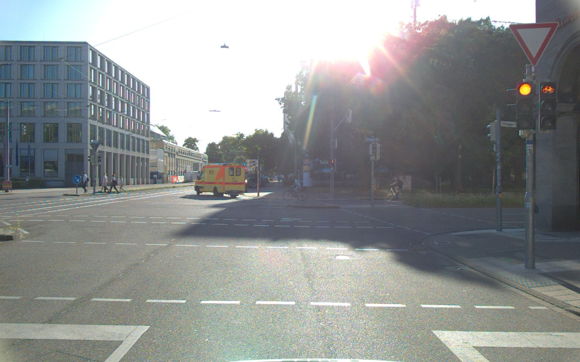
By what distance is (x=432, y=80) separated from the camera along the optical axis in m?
42.6

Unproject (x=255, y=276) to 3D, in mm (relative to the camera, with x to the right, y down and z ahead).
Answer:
(-641, 1507, 7863)

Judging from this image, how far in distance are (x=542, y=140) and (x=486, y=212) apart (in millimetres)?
7871

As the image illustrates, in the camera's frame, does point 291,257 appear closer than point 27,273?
No

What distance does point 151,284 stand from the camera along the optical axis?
713cm

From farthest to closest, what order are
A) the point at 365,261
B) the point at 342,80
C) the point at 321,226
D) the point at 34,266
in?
1. the point at 342,80
2. the point at 321,226
3. the point at 365,261
4. the point at 34,266

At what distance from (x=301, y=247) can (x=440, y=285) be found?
4.36 metres

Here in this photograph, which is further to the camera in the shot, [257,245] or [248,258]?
[257,245]

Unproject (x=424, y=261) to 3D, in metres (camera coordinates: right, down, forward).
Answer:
(2.57, 1.59, 9.70)

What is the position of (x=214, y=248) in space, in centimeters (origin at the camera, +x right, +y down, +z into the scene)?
(-181, 151, 1103)

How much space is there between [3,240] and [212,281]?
21.5ft

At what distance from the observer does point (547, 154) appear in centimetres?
1404

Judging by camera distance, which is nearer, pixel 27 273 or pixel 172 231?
pixel 27 273

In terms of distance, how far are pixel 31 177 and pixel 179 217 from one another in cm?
6710

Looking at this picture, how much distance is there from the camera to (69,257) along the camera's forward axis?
930 cm

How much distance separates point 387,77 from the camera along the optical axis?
42991 mm

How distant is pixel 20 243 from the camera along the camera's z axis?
1095 centimetres

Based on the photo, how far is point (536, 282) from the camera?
758cm

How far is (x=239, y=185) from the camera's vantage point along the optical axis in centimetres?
4142

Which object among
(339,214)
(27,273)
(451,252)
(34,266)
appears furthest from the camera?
(339,214)

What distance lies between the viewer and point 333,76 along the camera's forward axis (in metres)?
49.9

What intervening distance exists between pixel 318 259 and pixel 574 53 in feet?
29.9

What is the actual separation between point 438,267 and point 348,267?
172 centimetres
